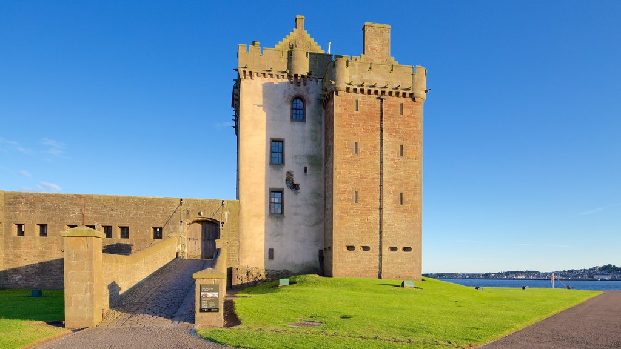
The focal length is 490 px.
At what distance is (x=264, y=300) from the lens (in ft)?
64.6

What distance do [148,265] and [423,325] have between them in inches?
503

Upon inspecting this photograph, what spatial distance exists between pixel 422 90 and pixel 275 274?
16.0 m

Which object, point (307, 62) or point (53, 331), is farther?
point (307, 62)

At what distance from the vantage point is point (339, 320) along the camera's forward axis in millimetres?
15469

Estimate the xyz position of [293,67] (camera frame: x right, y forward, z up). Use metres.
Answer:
(-1.18, 34.69, 7.55)

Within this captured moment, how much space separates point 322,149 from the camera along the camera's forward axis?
35125 millimetres

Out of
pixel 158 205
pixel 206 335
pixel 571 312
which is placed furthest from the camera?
pixel 158 205

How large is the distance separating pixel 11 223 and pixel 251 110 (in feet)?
54.2

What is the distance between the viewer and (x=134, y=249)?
30844 millimetres

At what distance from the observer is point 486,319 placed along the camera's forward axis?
56.4 ft

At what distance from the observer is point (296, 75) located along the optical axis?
34.8 meters

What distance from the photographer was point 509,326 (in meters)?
15.7

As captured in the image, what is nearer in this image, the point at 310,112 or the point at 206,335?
the point at 206,335

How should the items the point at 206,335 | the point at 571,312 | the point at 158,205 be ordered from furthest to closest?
1. the point at 158,205
2. the point at 571,312
3. the point at 206,335

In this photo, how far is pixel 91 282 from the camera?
14.5m

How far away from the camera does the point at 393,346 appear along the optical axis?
11750 millimetres

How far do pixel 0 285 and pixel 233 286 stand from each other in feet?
44.9

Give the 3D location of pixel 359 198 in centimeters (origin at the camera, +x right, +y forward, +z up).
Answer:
(314, 3159, -154)

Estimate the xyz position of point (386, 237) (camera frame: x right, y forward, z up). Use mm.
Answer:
(4847, 31562, -4069)

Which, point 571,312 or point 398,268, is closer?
point 571,312

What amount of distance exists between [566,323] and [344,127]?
715 inches

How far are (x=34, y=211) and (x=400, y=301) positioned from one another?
2265 centimetres
